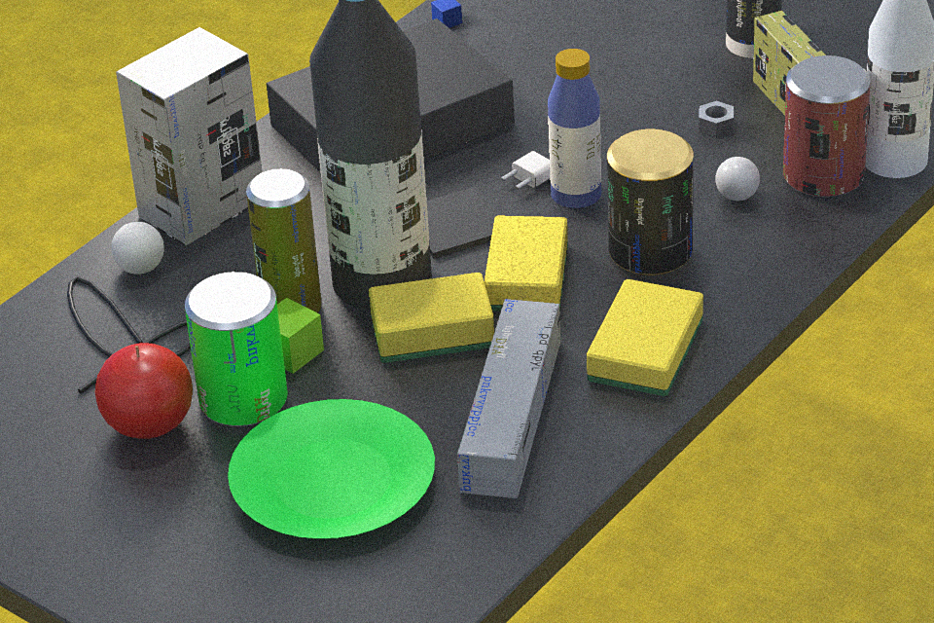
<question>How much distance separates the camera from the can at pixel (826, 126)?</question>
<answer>~2.29 m</answer>
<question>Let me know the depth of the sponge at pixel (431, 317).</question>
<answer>~2.18 m</answer>
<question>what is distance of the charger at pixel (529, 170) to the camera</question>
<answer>~2.37 m</answer>
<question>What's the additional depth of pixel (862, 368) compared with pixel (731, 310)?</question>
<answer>~1.33 m</answer>
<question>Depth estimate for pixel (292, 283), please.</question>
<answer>~2.21 m</answer>
